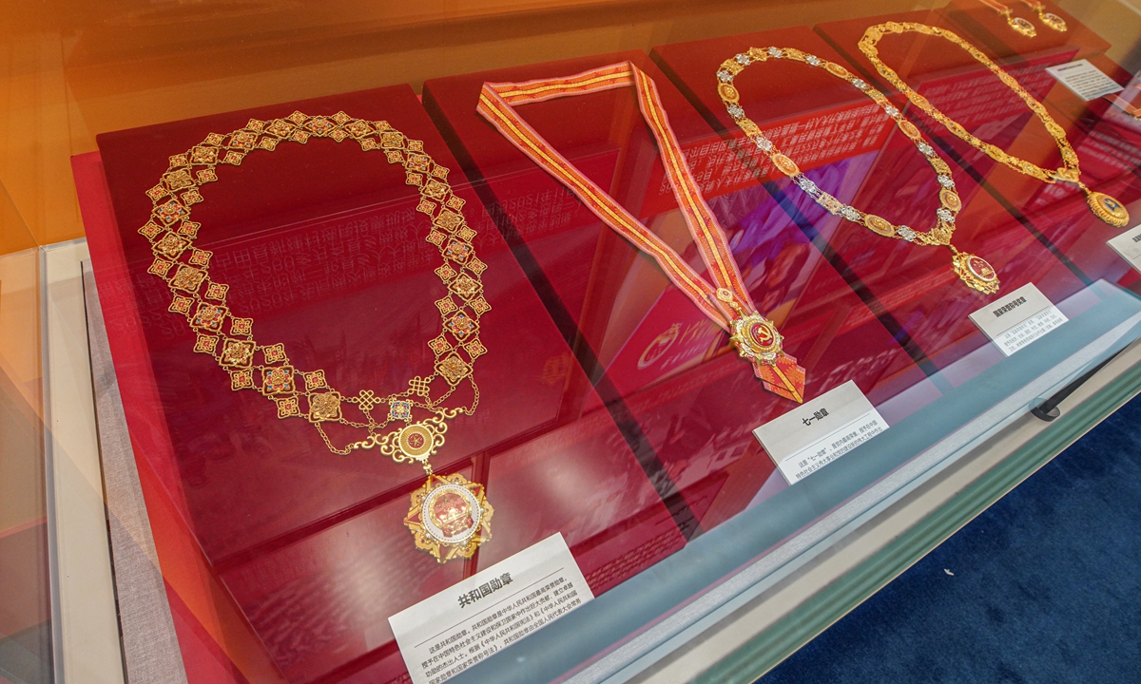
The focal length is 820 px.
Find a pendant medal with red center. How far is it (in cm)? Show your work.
Location: (450, 517)
Edge pixels: (428, 475), (469, 558)
Apparent span = sqrt((469 - 428)**2 + (558 - 475)**2) = 93 px
Real span ~ 7.5 cm
Depth = focal length * real span / apparent span = 820 * 7.5 / 93 = 66.1 cm
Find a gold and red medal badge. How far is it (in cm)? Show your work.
Location: (627, 226)
Edge pixels: (535, 80), (802, 399)
Apparent span = sqrt((802 - 535)**2 + (399 - 80)**2) = 416 px
Real span ~ 45.8 cm
Depth = focal length * real span / apparent span = 820 * 45.8 / 416 = 90.3 cm
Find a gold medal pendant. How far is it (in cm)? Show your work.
Location: (768, 355)
Edge pixels: (740, 318), (802, 401)
Apparent span = sqrt((802 - 740)**2 + (401 - 318)**2) = 104 px
Real span ~ 10.3 cm
Depth = focal length * real span / apparent span = 820 * 10.3 / 104 = 81.2 cm
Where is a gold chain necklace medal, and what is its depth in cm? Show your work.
Location: (310, 392)
Edge pixels: (207, 136), (489, 536)
Apparent span = sqrt((489 - 207)**2 + (536 - 136)**2) = 489 px
Real span ~ 45.0 cm
Depth = focal length * real span / apparent span = 820 * 45.0 / 489 = 75.5 cm
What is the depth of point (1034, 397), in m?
0.877
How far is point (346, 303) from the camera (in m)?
0.786
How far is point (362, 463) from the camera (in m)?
0.696
